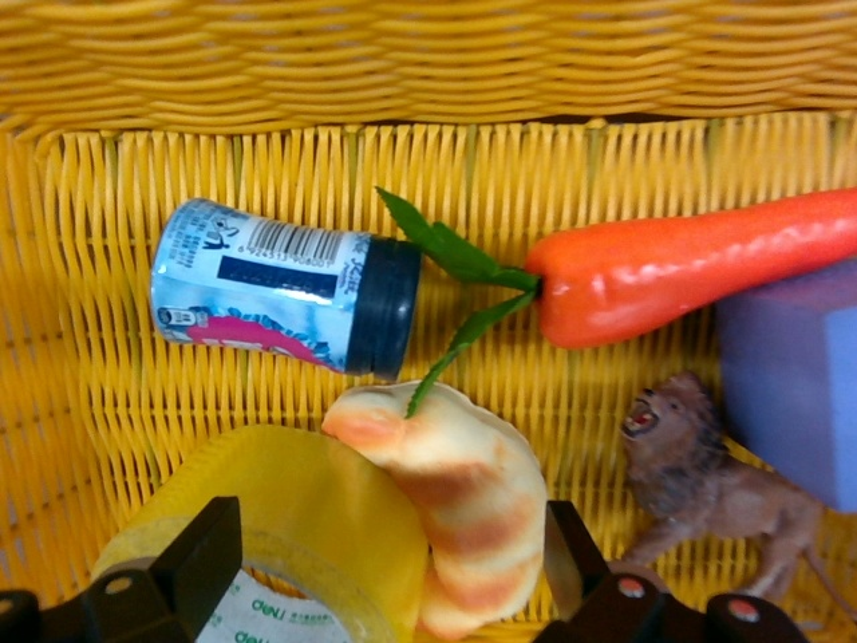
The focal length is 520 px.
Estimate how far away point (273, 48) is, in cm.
14.7
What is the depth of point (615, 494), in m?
0.219
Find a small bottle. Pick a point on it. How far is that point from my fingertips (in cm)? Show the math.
Where the fingertips would meet: pixel (397, 512), depth ≈ 16.4 cm
Small bottle: pixel (326, 298), depth ≈ 15.7 cm
Ahead = object depth − fingertip depth = 15.7 − 16.4 = -0.7 cm
Right of the fingertips ≈ -2.1 cm
Down from the fingertips ≈ -6.7 cm
Distance = √(ahead² + right² + down²) = √((-0.7)² + (-2.1)² + (-6.7)²) = 7.1 cm
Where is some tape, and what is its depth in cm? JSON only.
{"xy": [328, 525], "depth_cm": 16.3}
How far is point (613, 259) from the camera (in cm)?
16.7
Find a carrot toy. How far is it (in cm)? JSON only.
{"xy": [605, 281], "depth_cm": 16.6}
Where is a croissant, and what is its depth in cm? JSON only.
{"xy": [469, 472], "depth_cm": 18.2}
